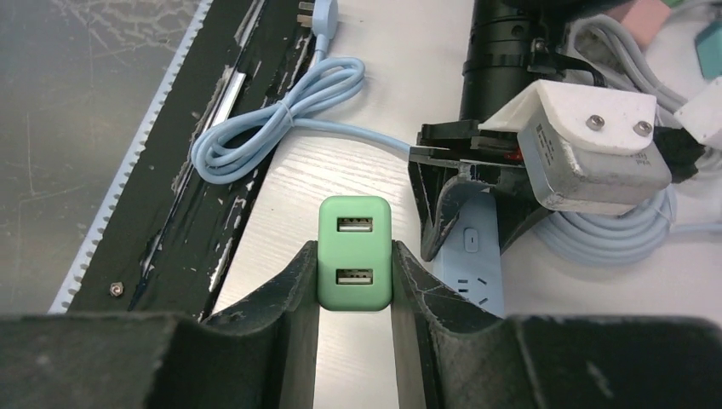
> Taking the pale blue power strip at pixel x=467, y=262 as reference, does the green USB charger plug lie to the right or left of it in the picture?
left
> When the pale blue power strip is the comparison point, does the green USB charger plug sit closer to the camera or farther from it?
closer
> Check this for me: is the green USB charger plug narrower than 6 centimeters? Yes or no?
yes
